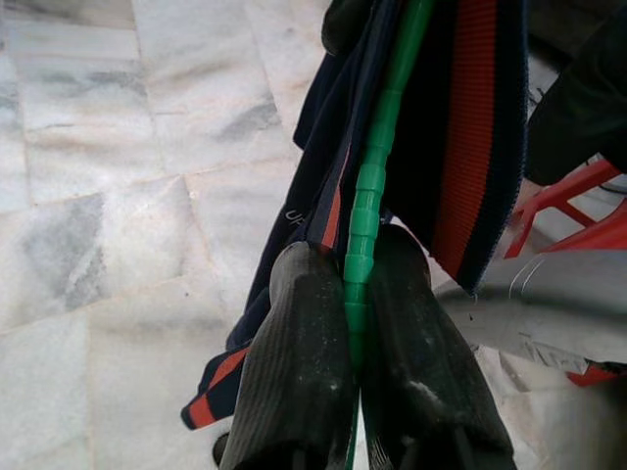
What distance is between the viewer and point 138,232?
2.681ft

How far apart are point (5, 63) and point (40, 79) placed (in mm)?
89

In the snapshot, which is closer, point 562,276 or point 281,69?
point 562,276

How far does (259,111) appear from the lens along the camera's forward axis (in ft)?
3.321

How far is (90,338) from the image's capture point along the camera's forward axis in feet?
2.344

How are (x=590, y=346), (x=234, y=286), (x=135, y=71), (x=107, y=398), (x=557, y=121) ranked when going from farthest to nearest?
(x=135, y=71)
(x=234, y=286)
(x=107, y=398)
(x=557, y=121)
(x=590, y=346)

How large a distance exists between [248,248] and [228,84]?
46.4cm

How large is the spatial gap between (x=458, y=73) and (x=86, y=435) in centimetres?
79.9

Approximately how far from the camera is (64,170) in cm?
84.3

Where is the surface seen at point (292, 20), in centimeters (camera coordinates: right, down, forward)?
(-7.3, -65.0, 118.8)

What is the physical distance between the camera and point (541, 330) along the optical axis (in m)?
0.319

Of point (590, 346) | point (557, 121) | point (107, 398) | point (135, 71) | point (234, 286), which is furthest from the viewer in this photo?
point (135, 71)

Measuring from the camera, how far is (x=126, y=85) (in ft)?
3.164

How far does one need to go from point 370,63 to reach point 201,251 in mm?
791

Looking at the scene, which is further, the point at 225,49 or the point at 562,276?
the point at 225,49

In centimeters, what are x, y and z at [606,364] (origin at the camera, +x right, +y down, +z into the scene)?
(21.9, 9.9, 29.5)

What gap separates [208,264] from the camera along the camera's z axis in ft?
2.685

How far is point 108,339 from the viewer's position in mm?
720

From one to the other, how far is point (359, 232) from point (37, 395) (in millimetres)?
805

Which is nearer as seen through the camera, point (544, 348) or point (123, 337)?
point (544, 348)

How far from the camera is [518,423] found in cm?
81.7

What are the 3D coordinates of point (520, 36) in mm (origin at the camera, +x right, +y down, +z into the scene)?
(33, -32, 64)

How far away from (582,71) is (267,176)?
63.4cm
